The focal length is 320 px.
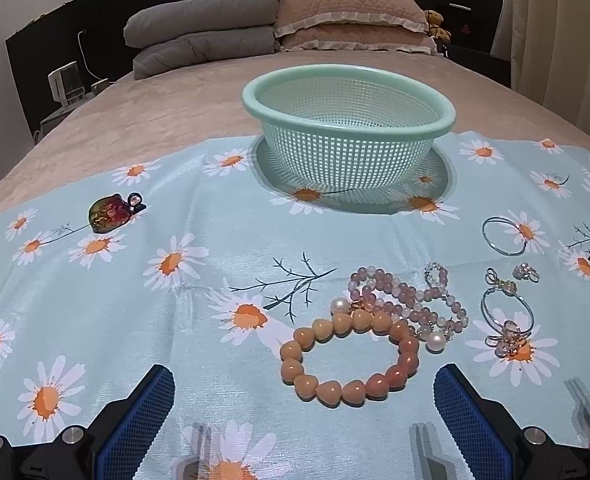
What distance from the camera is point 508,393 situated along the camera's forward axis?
13.6 centimetres

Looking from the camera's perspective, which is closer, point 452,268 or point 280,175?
point 452,268

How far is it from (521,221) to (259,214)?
24.4cm

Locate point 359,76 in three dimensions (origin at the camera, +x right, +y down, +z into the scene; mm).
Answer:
(78, -207, 363)

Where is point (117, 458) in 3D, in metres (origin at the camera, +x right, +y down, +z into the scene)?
(-0.047, 0.055, 0.060)

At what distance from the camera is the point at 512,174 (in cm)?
30.7

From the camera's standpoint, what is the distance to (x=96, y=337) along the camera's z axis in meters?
0.178

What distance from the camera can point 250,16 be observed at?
1052 mm

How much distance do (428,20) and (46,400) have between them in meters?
1.954

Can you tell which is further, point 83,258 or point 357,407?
point 83,258

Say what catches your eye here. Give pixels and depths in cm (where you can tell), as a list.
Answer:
- daisy cloth (104,312): 19.4 cm
- pink bead strand (400,297)

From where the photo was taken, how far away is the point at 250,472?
118 mm

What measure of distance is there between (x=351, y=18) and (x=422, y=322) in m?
1.340

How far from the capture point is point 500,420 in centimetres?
6.5

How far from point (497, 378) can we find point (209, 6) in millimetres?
1385

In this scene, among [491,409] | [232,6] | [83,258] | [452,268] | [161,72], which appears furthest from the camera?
[161,72]

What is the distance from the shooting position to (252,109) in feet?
0.846

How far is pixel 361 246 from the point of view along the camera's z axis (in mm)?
234
